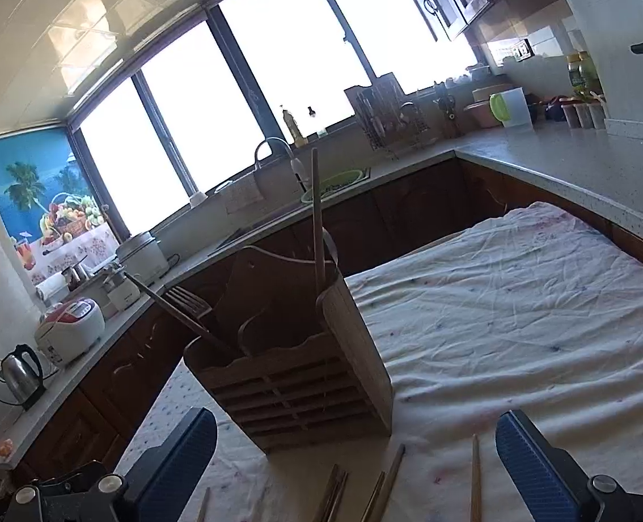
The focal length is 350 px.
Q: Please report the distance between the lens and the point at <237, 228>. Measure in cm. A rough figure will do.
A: About 200 cm from the camera.
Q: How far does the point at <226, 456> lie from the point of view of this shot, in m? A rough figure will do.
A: Estimated at 0.34 m.
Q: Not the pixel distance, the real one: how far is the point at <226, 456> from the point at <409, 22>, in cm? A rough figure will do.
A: ~212 cm
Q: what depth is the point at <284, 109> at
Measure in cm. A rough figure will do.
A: Its depth is about 176 cm.
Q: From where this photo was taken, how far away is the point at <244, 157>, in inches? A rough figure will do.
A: Around 81 in.
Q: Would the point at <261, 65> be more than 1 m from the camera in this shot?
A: yes
